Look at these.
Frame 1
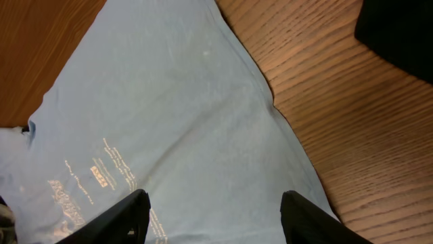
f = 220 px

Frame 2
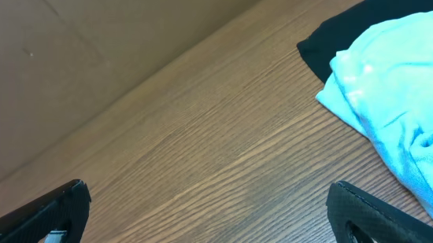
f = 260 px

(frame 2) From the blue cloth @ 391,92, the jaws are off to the left as seen in the photo.
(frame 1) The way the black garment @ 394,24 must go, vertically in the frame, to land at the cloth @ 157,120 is down.
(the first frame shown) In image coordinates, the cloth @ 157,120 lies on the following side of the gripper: left.
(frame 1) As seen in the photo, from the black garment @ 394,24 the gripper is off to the left.
